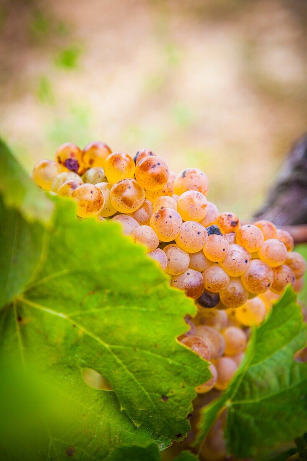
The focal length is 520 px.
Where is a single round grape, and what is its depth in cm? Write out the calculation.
Position in the image: (127, 196)
Endpoints: (110, 199), (144, 192)
Size in the image = sqrt((144 - 110)^2 + (199 - 192)^2) = 35 px
Physical size ≈ 1.4 cm
Distance from the camera = focal length * physical size / size in the image = 520 * 1.4 / 35 = 20.8 cm
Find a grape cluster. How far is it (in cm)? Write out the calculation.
Position in the image: (183, 243)
Endpoints: (65, 143), (264, 315)
Size in the image = sqrt((264 - 65)^2 + (315 - 143)^2) = 263 px
Physical size ≈ 10.8 cm
Distance from the camera = focal length * physical size / size in the image = 520 * 10.8 / 263 = 21.4 cm
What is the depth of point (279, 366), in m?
0.183
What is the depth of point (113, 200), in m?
0.204
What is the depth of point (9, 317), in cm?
18.2
